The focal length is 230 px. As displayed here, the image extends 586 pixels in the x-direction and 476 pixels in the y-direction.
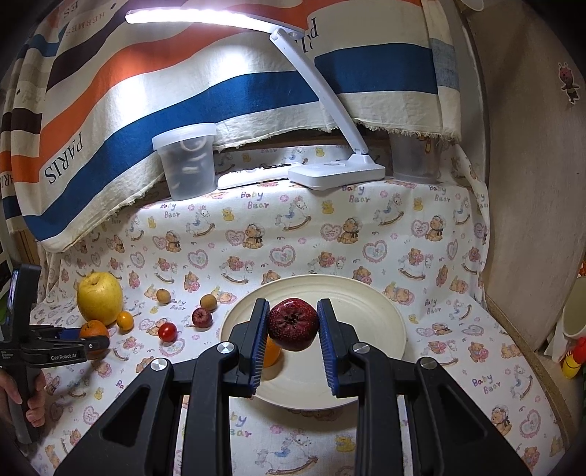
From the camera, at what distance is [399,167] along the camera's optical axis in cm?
30.4

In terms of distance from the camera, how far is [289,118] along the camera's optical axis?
0.337m

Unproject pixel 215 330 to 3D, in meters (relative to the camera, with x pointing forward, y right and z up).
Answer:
(0.261, -0.099, -0.106)

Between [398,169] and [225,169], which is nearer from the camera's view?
[398,169]

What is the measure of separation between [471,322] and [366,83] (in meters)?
0.355

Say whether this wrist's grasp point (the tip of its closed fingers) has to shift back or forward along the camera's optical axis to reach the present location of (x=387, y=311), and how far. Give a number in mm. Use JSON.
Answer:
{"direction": "forward", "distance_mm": 108}

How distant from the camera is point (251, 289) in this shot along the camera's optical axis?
0.331 m

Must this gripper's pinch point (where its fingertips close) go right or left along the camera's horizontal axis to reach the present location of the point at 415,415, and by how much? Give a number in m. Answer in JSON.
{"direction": "right", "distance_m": 0.040}

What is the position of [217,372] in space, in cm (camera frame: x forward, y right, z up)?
(6.4, -2.5, -4.2)

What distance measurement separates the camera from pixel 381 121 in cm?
23.8

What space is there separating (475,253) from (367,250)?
200 millimetres

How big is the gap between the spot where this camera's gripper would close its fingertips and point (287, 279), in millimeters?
180

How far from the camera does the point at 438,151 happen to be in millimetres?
261

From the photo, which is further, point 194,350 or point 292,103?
point 292,103

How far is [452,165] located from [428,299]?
0.232 m

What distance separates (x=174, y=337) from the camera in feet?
0.781

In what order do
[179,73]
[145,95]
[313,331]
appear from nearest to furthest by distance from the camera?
[313,331] → [145,95] → [179,73]

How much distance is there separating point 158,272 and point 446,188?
1.599 ft

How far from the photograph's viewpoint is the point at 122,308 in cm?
27.9

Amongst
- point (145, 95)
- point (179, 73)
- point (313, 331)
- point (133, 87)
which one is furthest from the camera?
point (179, 73)

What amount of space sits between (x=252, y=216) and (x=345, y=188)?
0.422 ft

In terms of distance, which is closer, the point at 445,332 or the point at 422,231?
the point at 445,332

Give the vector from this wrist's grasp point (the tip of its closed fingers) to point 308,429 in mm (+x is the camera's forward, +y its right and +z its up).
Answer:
(12, 12, -115)

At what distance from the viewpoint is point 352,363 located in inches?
2.95

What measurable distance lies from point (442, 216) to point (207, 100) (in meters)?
0.410

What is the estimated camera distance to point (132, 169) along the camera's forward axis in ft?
0.866

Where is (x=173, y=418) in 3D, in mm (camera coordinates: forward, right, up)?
(51, -40, -58)
